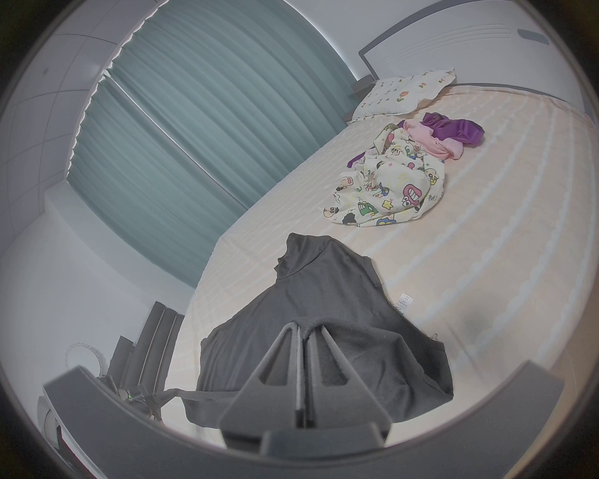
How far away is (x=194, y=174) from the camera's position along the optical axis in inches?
54.86

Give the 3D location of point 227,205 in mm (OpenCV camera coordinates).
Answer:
(-774, -362, 1634)

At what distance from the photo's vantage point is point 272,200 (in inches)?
39.92

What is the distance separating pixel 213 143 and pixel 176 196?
0.73 meters

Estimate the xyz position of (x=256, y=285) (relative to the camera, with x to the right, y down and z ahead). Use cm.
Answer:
(-13.6, 14.5, 49.2)

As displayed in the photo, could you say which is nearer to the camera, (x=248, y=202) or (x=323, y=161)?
(x=323, y=161)

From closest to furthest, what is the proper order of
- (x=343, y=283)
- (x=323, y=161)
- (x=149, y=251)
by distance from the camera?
(x=343, y=283) < (x=323, y=161) < (x=149, y=251)

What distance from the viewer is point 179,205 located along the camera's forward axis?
153.8 centimetres

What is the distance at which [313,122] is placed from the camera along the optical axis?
1313 millimetres

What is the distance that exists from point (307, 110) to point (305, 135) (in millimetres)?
235

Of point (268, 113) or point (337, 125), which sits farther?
point (337, 125)

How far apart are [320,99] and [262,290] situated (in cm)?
166.1

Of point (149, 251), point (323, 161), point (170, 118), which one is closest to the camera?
point (323, 161)

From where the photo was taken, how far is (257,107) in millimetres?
1163

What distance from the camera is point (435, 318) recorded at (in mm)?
160

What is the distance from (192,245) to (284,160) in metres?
1.54

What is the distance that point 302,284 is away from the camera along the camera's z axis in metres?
0.36

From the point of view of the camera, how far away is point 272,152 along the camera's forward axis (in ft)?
4.64

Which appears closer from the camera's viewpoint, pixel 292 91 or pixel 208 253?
pixel 292 91

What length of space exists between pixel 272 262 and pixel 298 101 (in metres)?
1.48

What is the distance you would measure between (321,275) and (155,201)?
82.17 inches

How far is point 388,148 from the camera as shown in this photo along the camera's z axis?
1.127ft

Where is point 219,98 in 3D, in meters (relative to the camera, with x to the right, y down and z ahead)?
(-0.705, -1.249, 1.048)
